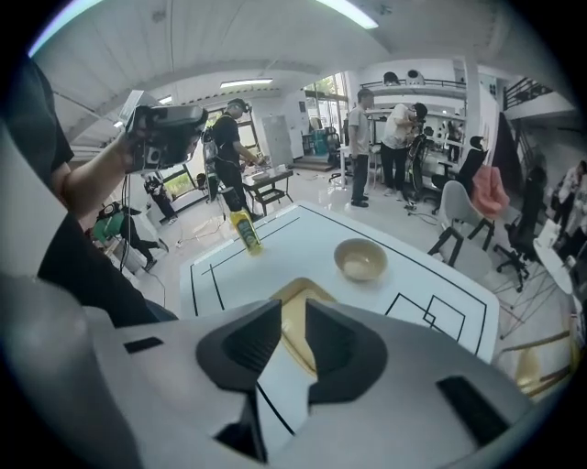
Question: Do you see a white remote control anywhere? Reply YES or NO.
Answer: NO.

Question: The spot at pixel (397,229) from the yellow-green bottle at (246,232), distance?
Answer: 1.81 m.

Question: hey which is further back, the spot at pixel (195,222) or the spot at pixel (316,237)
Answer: The spot at pixel (195,222).

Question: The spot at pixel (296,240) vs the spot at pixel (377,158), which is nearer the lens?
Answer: The spot at pixel (296,240).

